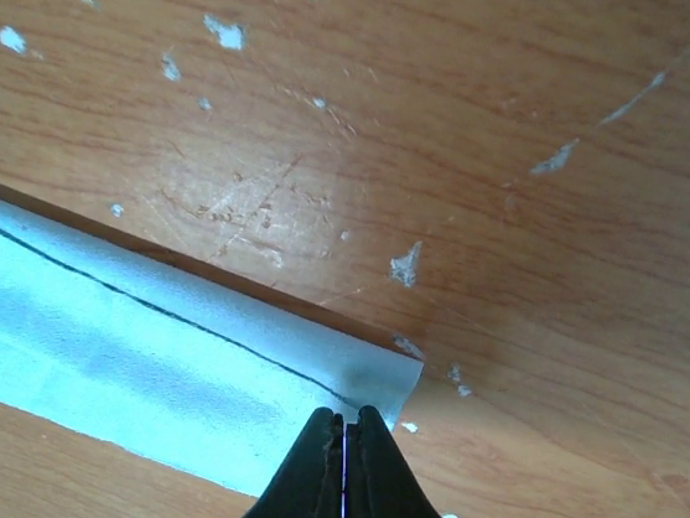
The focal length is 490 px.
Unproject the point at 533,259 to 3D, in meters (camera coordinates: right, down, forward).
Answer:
(0.032, 0.000, 0.082)

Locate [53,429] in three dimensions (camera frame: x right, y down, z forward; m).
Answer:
(-0.082, 0.048, 0.134)

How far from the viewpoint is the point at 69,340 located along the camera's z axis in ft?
0.359

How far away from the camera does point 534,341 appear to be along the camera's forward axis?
88 millimetres

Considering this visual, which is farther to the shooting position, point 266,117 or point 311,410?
point 311,410

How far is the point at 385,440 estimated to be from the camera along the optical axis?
0.077 meters

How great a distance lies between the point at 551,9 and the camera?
0.065 metres

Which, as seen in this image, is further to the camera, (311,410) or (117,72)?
(311,410)

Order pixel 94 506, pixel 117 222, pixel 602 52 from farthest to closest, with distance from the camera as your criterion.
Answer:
1. pixel 94 506
2. pixel 117 222
3. pixel 602 52

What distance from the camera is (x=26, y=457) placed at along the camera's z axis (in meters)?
0.144

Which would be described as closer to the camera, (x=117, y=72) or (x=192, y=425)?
(x=117, y=72)

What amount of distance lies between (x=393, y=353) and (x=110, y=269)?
0.060m

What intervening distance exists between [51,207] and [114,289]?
21 millimetres

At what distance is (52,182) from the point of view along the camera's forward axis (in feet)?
0.315

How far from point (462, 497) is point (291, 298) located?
0.203 ft

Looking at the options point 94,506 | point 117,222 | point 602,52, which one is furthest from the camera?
point 94,506

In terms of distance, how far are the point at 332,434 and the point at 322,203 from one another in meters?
0.039

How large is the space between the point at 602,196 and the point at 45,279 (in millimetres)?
111

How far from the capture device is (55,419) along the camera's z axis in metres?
0.129

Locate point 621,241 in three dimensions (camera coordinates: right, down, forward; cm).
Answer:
(4.4, -0.3, 7.7)

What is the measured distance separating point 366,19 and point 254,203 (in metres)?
0.036

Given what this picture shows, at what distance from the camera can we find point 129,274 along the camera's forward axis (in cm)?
9.9

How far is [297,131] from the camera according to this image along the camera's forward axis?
0.081 m
